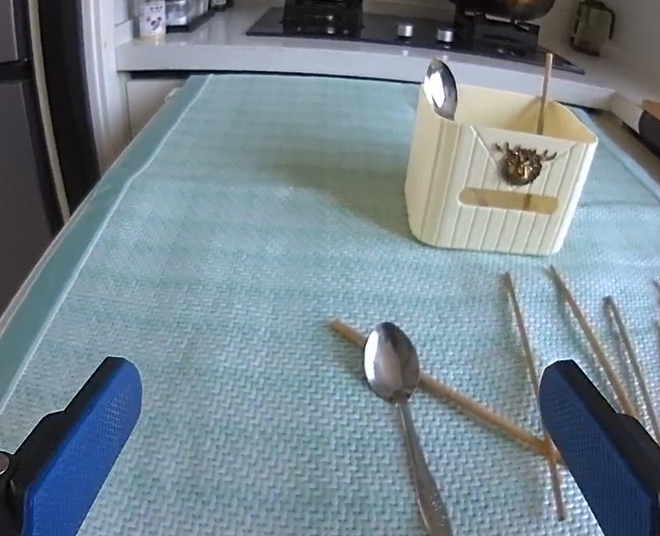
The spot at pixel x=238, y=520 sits 9.1 inches from the camera.
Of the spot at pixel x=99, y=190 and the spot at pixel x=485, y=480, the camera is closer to the spot at pixel x=485, y=480.
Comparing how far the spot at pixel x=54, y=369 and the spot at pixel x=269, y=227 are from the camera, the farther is the spot at pixel x=269, y=227.
